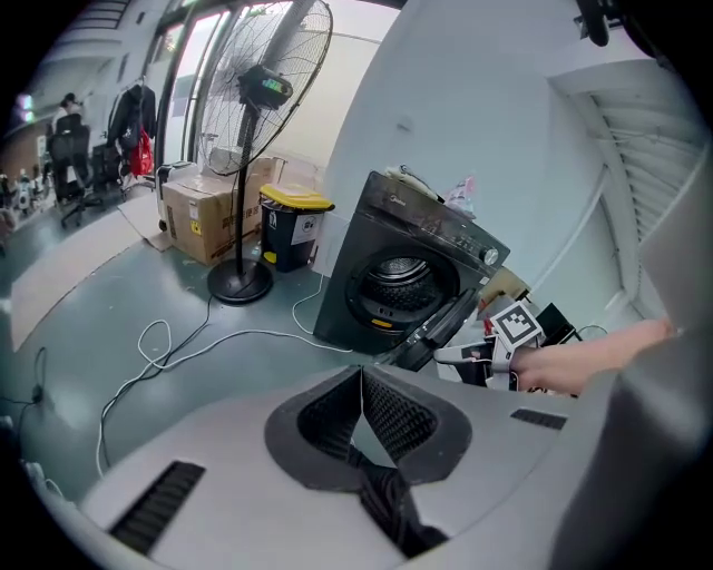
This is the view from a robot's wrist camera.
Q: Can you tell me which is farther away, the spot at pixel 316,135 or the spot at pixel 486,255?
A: spot at pixel 316,135
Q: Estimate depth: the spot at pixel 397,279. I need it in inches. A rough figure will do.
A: 30
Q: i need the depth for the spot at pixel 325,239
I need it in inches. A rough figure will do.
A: 45
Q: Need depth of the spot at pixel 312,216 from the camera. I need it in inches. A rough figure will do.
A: 40
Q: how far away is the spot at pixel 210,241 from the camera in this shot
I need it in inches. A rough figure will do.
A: 33
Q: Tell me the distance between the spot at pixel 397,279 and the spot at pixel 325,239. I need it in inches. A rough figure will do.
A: 25
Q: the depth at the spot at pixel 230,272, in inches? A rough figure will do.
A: 37
